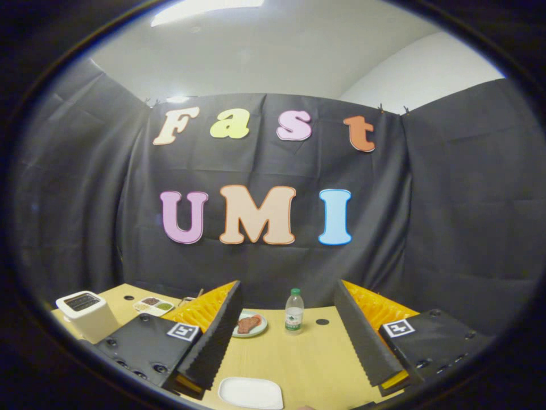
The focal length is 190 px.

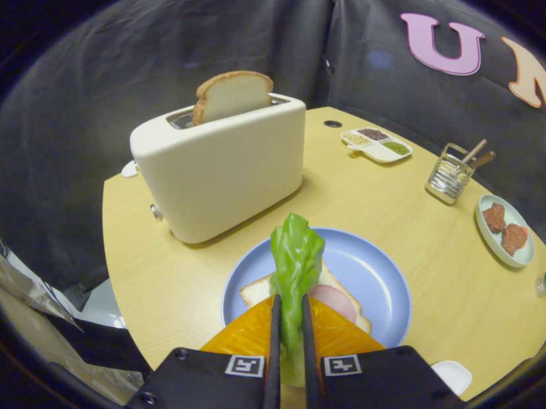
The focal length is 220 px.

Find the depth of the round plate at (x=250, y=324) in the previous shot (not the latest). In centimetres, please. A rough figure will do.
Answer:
approximately 57 cm
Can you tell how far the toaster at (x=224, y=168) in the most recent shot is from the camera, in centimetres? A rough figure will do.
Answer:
approximately 23 cm
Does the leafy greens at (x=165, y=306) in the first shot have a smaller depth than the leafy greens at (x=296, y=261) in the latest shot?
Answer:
no
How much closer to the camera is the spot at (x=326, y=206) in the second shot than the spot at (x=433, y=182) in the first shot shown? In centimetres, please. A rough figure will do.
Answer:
40 cm
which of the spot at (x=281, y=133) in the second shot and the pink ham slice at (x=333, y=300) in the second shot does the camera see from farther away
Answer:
the spot at (x=281, y=133) in the second shot
